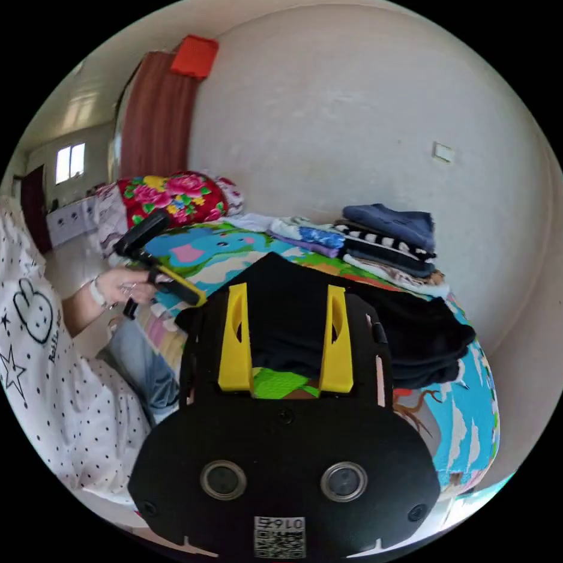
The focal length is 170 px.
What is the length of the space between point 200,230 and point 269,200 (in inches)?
28.62

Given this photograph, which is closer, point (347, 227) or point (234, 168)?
point (347, 227)

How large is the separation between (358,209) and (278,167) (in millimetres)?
894

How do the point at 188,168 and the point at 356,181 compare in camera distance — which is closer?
the point at 356,181

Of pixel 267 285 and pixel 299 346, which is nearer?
pixel 299 346

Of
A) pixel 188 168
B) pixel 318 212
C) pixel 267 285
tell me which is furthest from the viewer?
pixel 188 168

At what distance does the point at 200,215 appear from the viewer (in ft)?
3.911

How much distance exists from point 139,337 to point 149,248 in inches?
18.84

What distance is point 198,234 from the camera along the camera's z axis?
1.009 m

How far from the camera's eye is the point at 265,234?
3.840 feet

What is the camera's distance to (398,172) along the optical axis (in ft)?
2.876

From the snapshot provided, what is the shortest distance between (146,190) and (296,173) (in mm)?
1224

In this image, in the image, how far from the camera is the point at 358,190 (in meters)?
1.094

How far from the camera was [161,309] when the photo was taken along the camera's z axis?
1.406 feet

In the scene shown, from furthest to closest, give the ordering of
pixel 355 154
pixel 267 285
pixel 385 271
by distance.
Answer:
pixel 355 154 > pixel 385 271 > pixel 267 285

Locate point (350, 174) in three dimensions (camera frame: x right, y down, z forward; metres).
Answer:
(0.518, -0.808, 1.068)

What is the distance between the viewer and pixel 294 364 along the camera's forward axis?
309mm

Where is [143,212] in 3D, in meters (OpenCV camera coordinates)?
(-0.899, -0.455, 0.836)

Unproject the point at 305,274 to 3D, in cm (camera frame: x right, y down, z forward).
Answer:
(9.2, -2.6, 63.5)

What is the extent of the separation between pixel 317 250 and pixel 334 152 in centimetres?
84.2

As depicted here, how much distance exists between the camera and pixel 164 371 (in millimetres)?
621

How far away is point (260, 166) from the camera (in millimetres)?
1385

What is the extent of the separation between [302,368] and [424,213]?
108.8 centimetres
